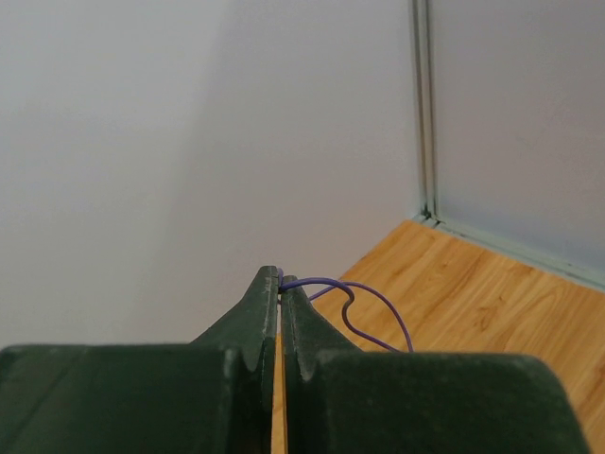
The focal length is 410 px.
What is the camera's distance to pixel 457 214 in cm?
95.2

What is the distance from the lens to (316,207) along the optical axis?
2.437 feet

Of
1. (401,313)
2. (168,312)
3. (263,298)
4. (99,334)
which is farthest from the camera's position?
(401,313)

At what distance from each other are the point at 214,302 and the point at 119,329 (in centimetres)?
15.1

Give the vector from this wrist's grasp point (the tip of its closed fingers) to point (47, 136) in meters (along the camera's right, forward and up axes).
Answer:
(-0.262, 0.268, 0.116)

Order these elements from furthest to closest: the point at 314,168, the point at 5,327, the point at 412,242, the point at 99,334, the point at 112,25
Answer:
the point at 412,242 → the point at 314,168 → the point at 99,334 → the point at 5,327 → the point at 112,25

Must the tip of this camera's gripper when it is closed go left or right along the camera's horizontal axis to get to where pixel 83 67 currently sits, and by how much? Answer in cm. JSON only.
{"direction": "left", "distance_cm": 22.3}

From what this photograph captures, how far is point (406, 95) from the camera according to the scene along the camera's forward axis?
2.655 ft

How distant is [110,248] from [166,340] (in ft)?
0.610

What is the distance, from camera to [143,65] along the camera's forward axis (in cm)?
45.8

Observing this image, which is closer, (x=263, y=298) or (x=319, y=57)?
(x=263, y=298)

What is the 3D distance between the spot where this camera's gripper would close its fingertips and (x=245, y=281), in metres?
0.547

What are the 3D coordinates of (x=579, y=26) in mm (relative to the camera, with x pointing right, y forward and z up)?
(390, 594, 284)

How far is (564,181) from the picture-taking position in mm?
732

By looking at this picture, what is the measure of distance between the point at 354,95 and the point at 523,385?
72.4cm

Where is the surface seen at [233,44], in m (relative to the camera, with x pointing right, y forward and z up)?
(-0.089, 0.526, 0.236)

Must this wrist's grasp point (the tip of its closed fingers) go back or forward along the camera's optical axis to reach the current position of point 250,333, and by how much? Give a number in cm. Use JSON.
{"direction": "back", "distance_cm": 6.0}

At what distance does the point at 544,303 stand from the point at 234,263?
20.87 inches

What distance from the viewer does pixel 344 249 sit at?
845 mm

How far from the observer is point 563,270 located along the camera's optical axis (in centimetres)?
79.5

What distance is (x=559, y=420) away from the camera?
0.032 meters

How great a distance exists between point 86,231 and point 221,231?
7.68 inches

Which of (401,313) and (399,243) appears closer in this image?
(401,313)

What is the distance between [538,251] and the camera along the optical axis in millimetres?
846

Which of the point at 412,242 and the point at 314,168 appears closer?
the point at 314,168

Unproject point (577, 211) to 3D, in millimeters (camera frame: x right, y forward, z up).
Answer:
(489, 746, 28)

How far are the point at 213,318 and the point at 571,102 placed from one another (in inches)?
26.17
